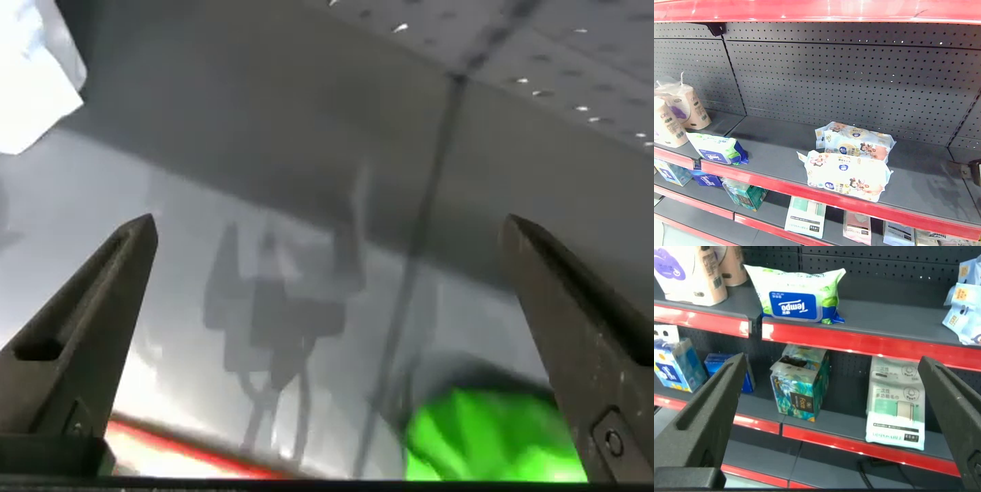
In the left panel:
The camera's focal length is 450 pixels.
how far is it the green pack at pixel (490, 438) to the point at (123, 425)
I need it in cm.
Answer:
18 cm
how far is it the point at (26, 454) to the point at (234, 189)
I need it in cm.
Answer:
23 cm
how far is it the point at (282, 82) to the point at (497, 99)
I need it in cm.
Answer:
16 cm
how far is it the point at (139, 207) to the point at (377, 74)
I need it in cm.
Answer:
19 cm
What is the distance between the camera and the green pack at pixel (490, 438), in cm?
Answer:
20 cm
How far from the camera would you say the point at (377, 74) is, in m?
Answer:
0.33 m
